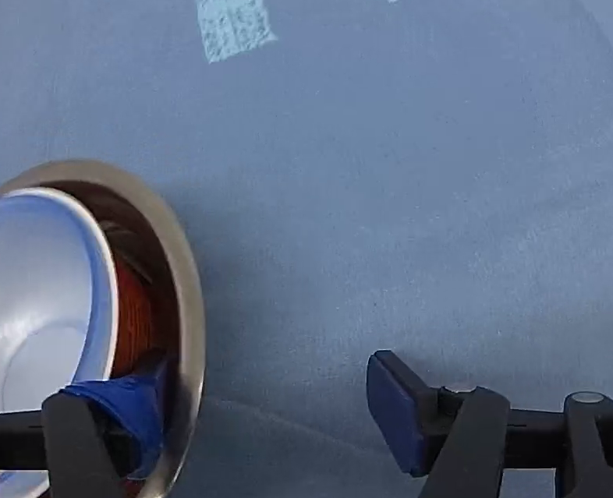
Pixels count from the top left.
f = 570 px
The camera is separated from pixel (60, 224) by 15 cm.
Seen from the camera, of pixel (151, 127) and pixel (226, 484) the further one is pixel (151, 127).
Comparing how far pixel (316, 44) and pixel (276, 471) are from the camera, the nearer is pixel (276, 471).
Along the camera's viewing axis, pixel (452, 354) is 17 cm out.
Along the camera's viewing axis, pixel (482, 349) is 16 cm out.
